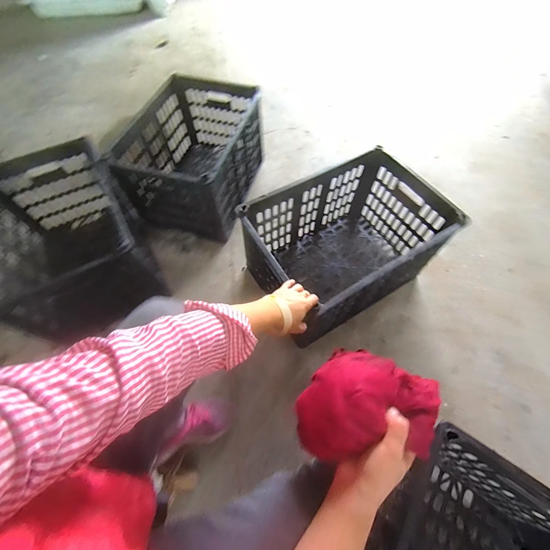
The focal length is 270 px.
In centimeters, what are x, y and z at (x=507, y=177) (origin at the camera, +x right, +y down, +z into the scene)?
(96.4, -40.6, 112.9)

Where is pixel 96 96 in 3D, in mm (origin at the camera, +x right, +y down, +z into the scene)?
(-979, -979, 1496)

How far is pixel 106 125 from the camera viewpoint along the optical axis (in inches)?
54.80

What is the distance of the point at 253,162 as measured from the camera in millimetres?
1095

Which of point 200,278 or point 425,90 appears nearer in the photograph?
point 200,278

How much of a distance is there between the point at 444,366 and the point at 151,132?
1.197 meters

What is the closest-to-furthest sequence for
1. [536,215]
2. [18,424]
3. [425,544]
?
[18,424], [425,544], [536,215]

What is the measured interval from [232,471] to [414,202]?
33.68 inches

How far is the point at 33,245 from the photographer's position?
943 millimetres

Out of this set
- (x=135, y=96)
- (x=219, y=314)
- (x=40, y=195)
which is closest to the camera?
(x=219, y=314)

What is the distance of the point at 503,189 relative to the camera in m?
1.110

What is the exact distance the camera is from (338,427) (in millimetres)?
301

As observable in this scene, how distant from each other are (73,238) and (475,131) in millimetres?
1792

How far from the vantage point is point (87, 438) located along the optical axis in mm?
183

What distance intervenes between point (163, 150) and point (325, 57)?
1.295 m

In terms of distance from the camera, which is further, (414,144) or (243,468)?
(414,144)

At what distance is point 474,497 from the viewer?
614mm

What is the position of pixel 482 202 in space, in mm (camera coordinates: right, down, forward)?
(823, -288, 1080)

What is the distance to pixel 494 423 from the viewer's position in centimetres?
69.5

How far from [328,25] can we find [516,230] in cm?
186.6

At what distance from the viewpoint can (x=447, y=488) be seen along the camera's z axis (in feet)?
2.034

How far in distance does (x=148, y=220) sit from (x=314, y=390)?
0.908m

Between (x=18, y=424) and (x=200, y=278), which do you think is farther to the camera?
(x=200, y=278)
